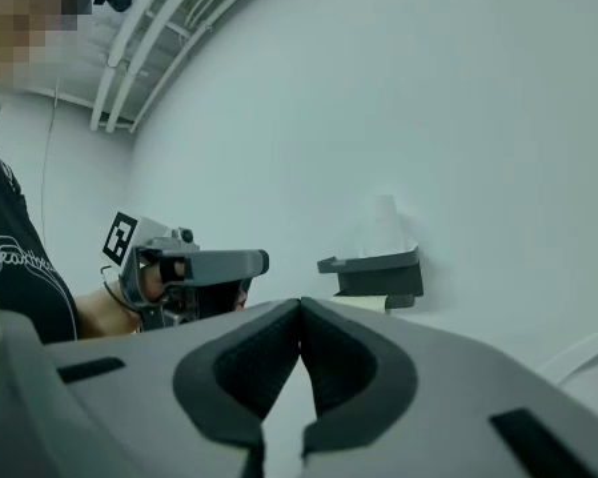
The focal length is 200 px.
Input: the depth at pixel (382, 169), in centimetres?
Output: about 37.9 cm
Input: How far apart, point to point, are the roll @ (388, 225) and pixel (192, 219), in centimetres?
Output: about 77.8 cm
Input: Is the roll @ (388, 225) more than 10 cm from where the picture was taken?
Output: yes
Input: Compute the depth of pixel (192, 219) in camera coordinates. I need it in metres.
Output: about 0.802 m
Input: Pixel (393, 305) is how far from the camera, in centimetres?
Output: about 29.8 cm
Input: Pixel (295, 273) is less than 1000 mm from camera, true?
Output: yes
